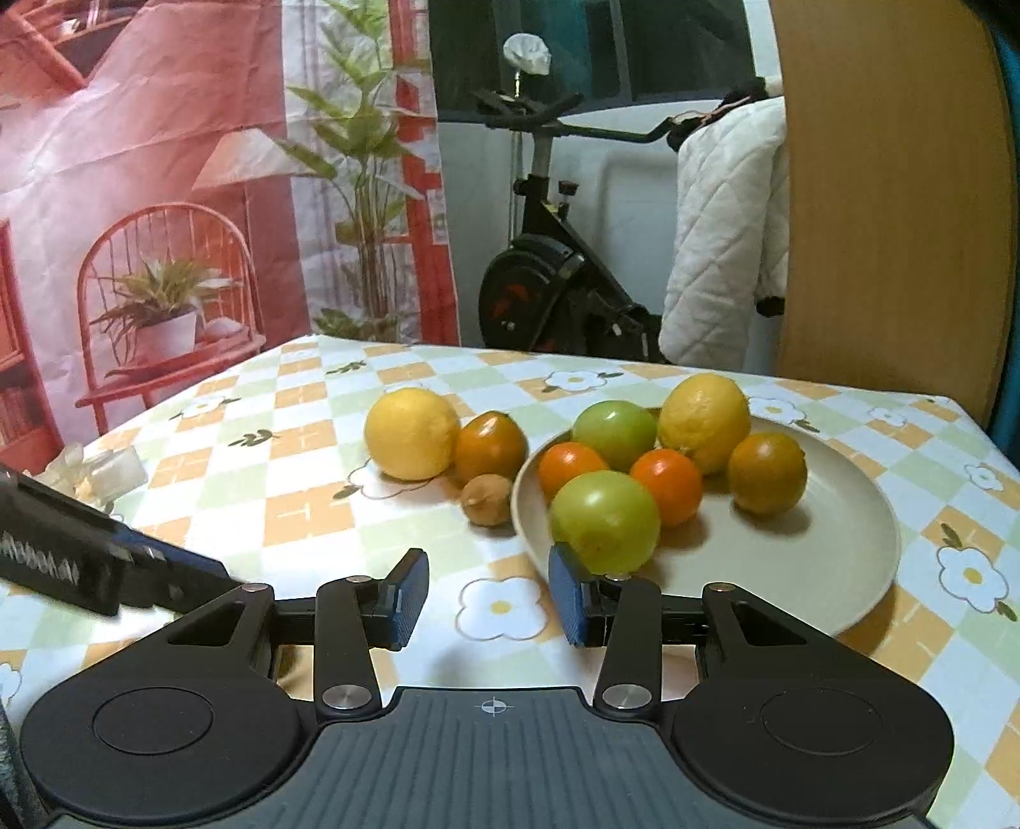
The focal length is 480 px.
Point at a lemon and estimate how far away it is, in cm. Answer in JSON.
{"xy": [705, 421], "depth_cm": 23.4}
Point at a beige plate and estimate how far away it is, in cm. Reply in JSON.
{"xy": [829, 562], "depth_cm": 17.8}
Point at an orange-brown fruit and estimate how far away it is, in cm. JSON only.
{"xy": [489, 449], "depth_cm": 25.7}
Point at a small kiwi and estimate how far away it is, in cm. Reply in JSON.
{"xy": [486, 501], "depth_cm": 23.4}
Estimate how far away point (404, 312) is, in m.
1.132
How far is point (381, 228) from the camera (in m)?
1.020
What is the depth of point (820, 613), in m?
0.153
